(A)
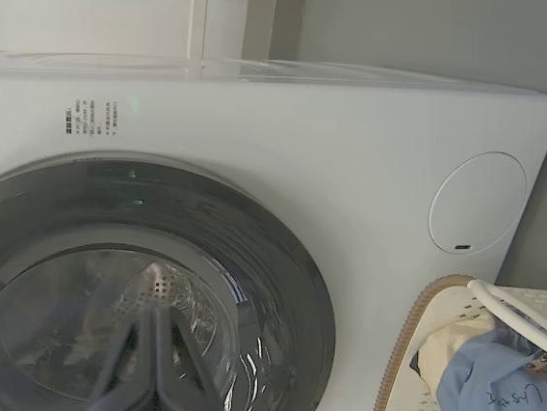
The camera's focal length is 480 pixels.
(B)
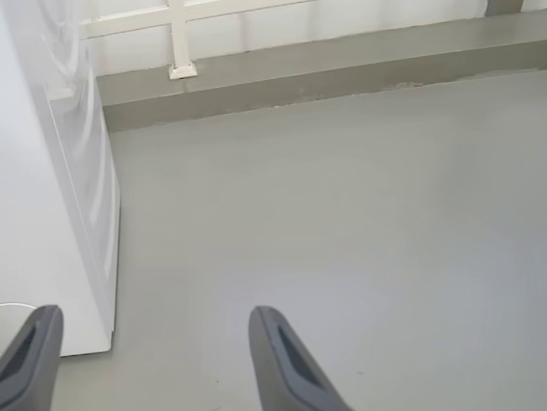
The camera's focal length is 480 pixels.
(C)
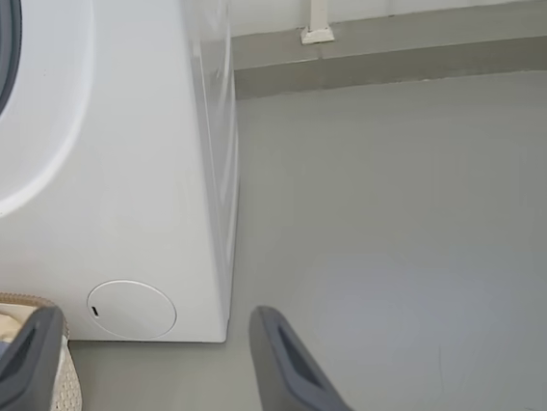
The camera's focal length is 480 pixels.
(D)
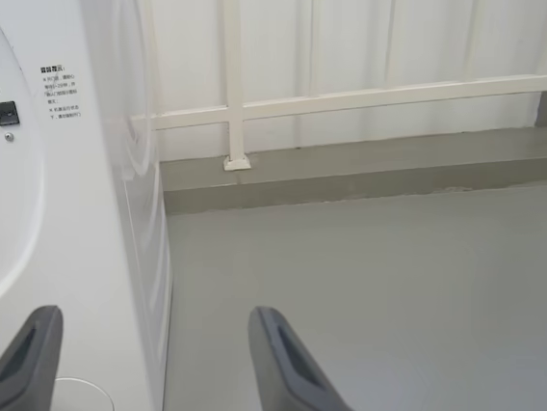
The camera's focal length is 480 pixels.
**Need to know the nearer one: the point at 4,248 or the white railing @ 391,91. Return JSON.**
{"estimate": "point at 4,248"}

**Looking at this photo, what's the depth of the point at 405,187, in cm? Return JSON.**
{"estimate_cm": 124.4}

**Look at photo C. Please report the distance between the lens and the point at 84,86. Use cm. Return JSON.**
{"estimate_cm": 36.0}

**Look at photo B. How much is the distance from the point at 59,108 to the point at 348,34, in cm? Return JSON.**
{"estimate_cm": 102.7}

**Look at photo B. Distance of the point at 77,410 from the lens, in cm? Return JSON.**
{"estimate_cm": 50.7}

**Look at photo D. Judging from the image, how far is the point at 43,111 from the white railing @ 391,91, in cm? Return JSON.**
{"estimate_cm": 98.3}

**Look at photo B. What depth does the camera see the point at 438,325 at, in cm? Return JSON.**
{"estimate_cm": 63.4}

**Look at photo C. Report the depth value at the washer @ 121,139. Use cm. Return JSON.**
{"estimate_cm": 38.2}

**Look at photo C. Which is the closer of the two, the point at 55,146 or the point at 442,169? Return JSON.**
{"estimate": "point at 55,146"}

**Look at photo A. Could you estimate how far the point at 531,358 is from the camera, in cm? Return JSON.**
{"estimate_cm": 45.9}

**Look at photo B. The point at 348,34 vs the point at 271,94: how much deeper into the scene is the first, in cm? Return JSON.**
{"estimate_cm": 17.5}

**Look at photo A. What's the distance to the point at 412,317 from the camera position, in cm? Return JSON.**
{"estimate_cm": 54.4}

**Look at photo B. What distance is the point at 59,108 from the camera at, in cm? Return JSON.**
{"estimate_cm": 44.0}

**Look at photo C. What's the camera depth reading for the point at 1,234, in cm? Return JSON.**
{"estimate_cm": 43.9}

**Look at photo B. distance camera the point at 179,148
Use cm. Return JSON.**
{"estimate_cm": 103.6}

